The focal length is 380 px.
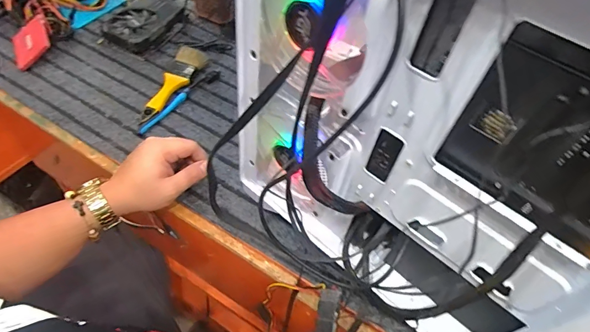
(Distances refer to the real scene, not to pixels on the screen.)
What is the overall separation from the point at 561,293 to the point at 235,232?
0.351 meters

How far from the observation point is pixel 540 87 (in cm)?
22.9

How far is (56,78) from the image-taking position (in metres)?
0.653

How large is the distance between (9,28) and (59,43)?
13.0 cm

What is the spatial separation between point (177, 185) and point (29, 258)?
0.619 feet

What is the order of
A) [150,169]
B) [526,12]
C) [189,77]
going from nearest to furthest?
[526,12] < [150,169] < [189,77]

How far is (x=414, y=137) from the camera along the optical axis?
30.6 centimetres

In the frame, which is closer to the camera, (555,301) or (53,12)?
(555,301)

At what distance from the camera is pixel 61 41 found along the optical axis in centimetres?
70.4

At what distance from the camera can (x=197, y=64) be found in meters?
0.690

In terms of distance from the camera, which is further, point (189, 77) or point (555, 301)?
point (189, 77)

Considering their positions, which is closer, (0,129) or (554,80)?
(554,80)

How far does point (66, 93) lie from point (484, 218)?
658 mm

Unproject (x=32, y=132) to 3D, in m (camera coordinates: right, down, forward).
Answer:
(-0.524, -0.066, 0.735)

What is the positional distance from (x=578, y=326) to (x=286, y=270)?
29.1 cm

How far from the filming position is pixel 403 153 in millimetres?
327

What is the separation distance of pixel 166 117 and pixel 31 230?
256 mm

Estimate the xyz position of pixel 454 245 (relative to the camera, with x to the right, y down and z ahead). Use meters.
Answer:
(0.142, 0.071, 0.343)

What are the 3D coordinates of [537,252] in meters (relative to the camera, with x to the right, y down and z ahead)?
(0.181, 0.064, 0.290)

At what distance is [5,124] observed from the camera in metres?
0.692

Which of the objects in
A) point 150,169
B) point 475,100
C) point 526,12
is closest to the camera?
point 526,12

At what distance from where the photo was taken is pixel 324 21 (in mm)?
263

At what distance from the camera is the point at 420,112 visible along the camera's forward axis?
0.289m
